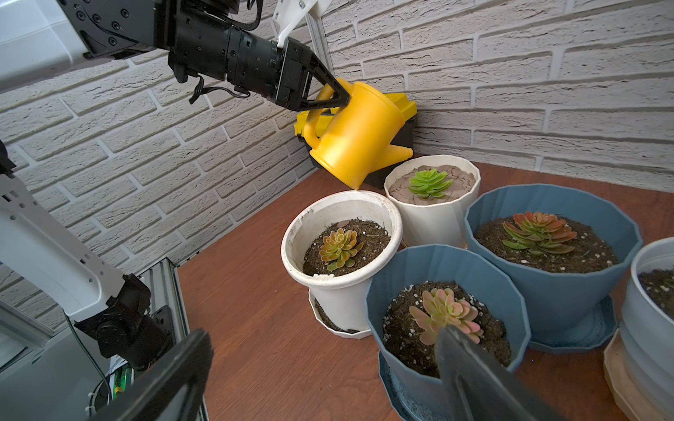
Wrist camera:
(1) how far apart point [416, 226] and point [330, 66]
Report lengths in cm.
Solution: 62.2 centimetres
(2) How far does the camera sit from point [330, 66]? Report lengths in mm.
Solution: 771 millimetres
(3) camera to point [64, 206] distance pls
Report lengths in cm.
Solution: 55.5 centimetres
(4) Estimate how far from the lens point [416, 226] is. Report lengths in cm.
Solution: 36.9 centimetres
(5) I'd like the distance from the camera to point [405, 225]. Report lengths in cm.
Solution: 38.4 centimetres
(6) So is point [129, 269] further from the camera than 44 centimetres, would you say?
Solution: Yes
